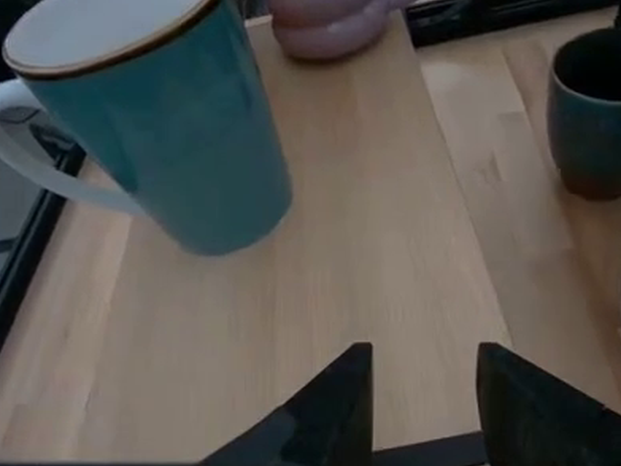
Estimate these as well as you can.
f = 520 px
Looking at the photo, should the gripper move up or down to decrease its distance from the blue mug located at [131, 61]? up
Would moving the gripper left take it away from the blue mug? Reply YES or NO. NO
